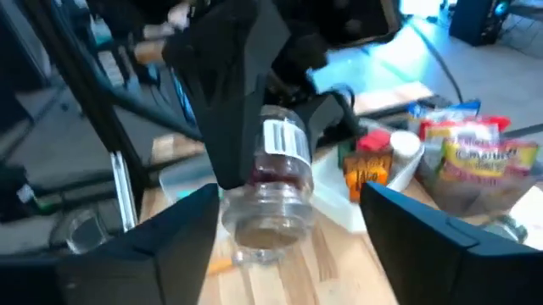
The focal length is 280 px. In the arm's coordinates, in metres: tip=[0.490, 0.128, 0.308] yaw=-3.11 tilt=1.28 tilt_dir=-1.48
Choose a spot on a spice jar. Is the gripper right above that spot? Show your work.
Spice jar: pixel (268, 215)
Where the gripper would land: (296, 197)
Gap right in the image: about -0.009 m
Gap up in the image: about -0.015 m
Image right, in the arm's axes = (cos(yaw), sin(yaw)) = (cos(-3.11), sin(-3.11)) = (-1.000, -0.032)
Image up, in the arm's axes = (-sin(yaw), cos(yaw)) = (0.032, -1.000)
Move = gap right * image right + gap up * image up = -0.009 * (-1.000, -0.032) + (-0.015) * (0.032, -1.000) = (0.009, 0.015) m
New position = tip + move = (0.490, 0.128) + (0.009, 0.015) = (0.499, 0.143) m
Length of the move = sqrt(0.009^2 + 0.015^2) = 0.017 m
Lined up (within 0.02 m)? 0.017 < 0.02, so yes
